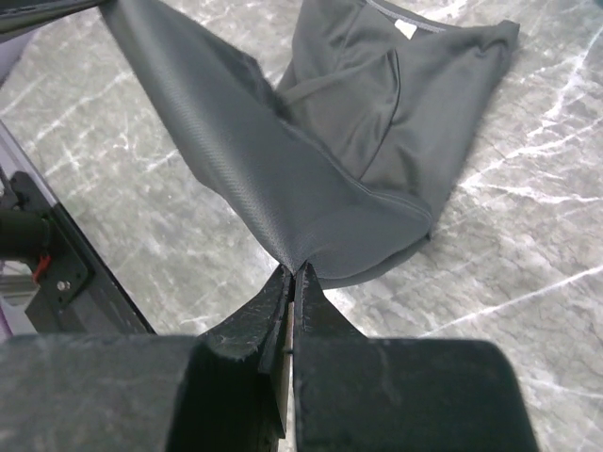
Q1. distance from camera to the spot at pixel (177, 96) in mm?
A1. 149 mm

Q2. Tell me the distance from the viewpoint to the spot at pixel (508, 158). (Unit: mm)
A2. 304 mm

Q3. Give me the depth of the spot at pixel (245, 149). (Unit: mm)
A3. 147 mm

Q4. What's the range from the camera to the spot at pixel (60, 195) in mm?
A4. 476 mm

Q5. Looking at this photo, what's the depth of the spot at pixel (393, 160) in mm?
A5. 335 mm

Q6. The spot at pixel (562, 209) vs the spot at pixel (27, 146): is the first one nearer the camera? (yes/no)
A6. yes

